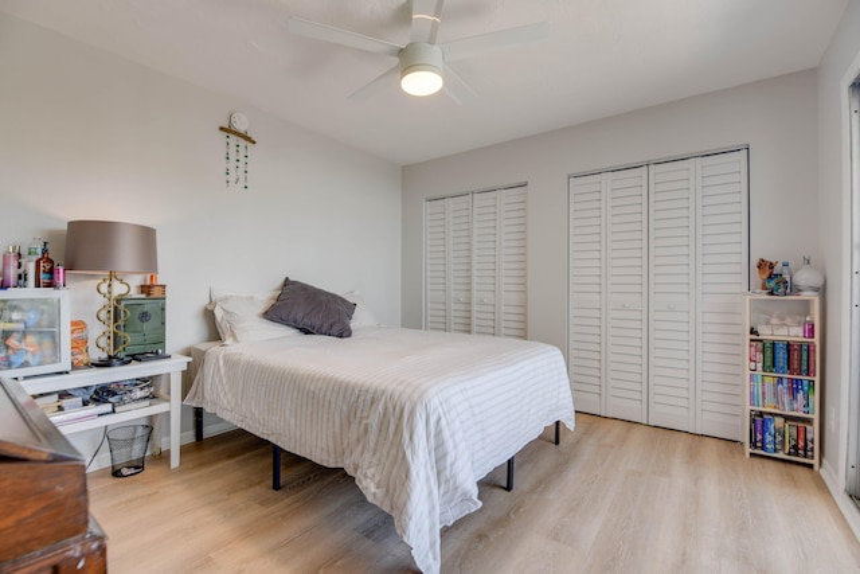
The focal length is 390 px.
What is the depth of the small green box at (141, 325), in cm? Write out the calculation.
Opposite edges: (139, 296), (139, 354)
Physical size ≈ 35.4 cm
Size in pixels = 354 - 296 = 58 px
Distance = focal length · physical size / size in pixels = 390 · 35.4 / 58 = 238.0 cm
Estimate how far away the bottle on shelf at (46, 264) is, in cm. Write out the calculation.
Opposite edges: (45, 241), (43, 287)
Physical size ≈ 24.7 cm
Size in pixels = √((45 - 43)² + (287 - 241)²) = 46 px
Distance = focal length · physical size / size in pixels = 390 · 24.7 / 46 = 209.4 cm
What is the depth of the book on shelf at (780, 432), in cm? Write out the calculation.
Opposite edges: (779, 416), (779, 453)
Physical size ≈ 23.2 cm
Size in pixels = 453 - 416 = 37 px
Distance = focal length · physical size / size in pixels = 390 · 23.2 / 37 = 244.5 cm
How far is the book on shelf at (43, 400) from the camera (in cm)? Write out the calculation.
Opposite edges: (34, 400), (58, 397)
Physical size ≈ 12.3 cm
Size in pixels = √((58 - 34)² + (400 - 397)²) = 24 px
Distance = focal length · physical size / size in pixels = 390 · 12.3 / 24 = 199.9 cm
